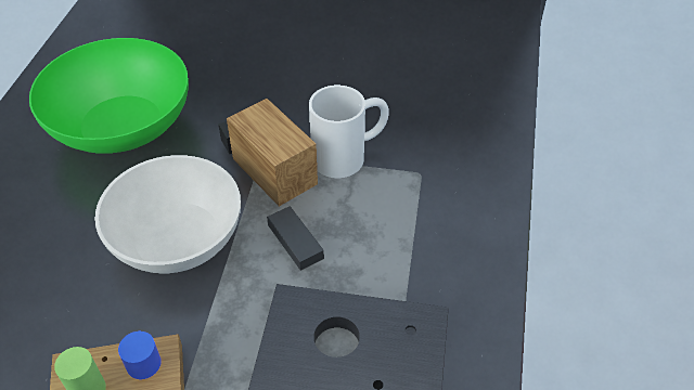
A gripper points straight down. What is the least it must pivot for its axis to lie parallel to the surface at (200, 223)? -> 90°
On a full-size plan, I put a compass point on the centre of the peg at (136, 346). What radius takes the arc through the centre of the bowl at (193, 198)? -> 17.2 centimeters
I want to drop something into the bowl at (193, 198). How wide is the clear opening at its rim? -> 14.8 centimeters
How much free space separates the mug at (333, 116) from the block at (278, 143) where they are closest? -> 1.3 centimeters
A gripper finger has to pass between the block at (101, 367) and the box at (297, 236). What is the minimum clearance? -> 14.8 centimeters
